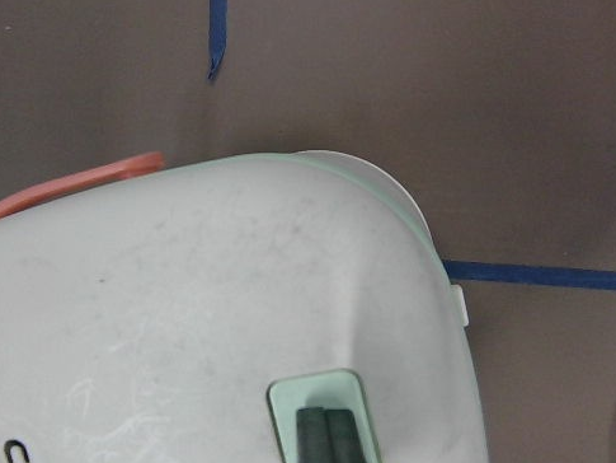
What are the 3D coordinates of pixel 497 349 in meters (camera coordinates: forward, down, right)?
(0.329, 0.065, 0.104)

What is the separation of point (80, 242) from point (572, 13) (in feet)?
0.85

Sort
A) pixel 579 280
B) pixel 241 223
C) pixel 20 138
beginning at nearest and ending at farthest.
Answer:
pixel 241 223, pixel 579 280, pixel 20 138

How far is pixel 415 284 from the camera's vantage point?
15.4 cm

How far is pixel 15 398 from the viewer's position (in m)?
0.17

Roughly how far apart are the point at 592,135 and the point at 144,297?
0.808 ft

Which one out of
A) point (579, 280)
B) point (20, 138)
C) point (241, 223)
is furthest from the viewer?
point (20, 138)

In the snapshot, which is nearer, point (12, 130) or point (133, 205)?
point (133, 205)

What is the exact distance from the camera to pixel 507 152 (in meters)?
0.31

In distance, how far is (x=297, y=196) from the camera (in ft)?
0.51

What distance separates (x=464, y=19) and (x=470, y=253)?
12.2 centimetres

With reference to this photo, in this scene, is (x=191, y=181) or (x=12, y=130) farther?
(x=12, y=130)

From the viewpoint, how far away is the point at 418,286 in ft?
0.51

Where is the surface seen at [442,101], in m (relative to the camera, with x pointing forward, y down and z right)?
(0.312, -0.069, 0.071)

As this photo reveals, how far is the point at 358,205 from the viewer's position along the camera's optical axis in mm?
158

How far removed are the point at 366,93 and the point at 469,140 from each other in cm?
6.0

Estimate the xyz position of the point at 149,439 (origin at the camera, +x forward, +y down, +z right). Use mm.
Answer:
(161, 58, -44)

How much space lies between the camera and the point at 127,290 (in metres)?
0.16

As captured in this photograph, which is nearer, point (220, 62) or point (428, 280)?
point (428, 280)

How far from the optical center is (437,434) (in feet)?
0.51

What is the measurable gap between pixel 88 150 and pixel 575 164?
27.6cm

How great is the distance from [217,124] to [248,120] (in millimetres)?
18

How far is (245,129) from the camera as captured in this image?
1.092 feet
